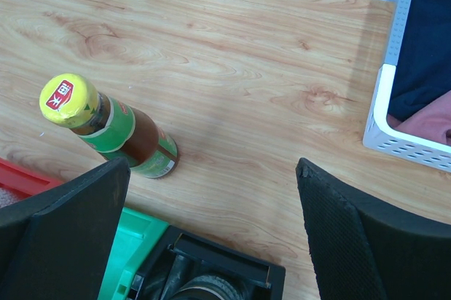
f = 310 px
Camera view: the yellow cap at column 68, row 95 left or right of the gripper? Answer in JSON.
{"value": "left"}
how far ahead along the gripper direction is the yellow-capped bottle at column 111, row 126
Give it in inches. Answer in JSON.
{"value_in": 2.3}
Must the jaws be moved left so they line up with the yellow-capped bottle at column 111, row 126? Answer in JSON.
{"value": true}
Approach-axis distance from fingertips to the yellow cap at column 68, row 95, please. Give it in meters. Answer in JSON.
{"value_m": 0.051}
